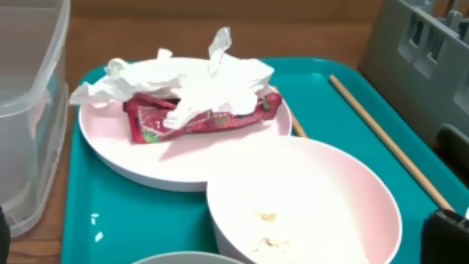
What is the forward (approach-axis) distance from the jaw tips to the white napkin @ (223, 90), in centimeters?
26.0
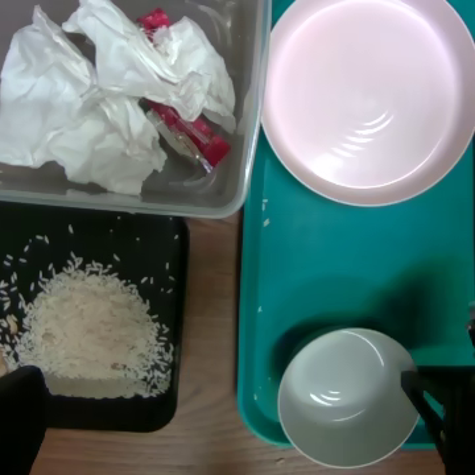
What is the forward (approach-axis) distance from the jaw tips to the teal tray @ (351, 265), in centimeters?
26.4
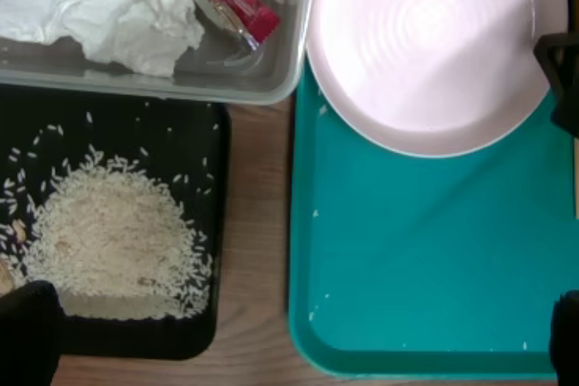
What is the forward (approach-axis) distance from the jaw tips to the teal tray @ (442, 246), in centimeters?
24.2
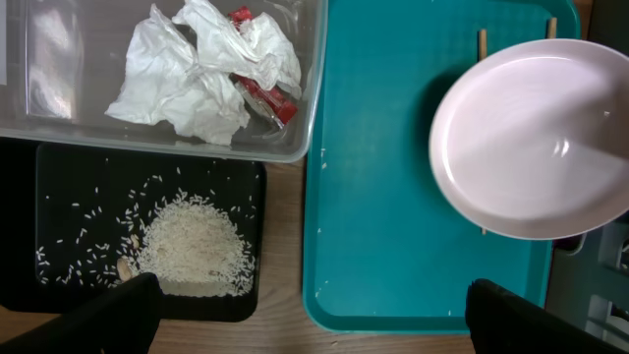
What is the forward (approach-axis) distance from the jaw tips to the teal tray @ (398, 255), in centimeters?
24.1
